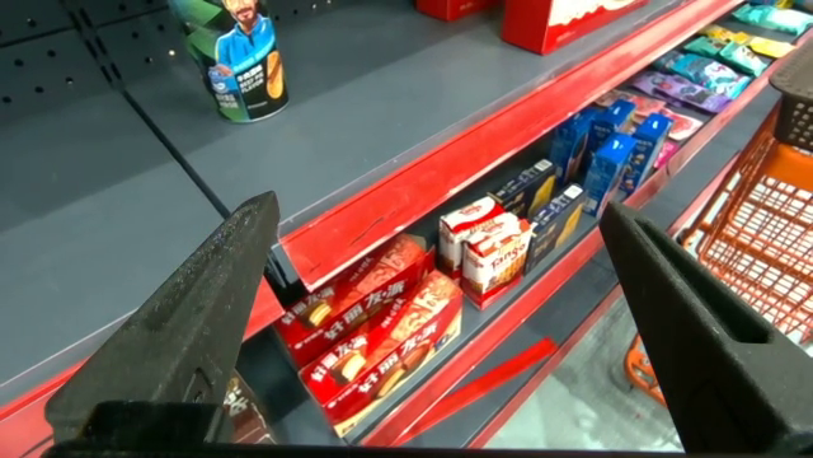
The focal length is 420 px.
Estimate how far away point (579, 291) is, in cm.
114.5
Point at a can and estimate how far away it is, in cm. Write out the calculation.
Pixel: (226, 26)
Opposite edges: (199, 66), (274, 36)
Span in pixels = √((274 − 199)² + (66 − 36)²) = 81 px
True span ≈ 5.9 cm
Depth = focal length × true span / span in pixels = 420 × 5.9 / 81 = 30.6 cm
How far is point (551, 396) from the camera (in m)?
1.057
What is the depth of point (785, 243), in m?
0.593
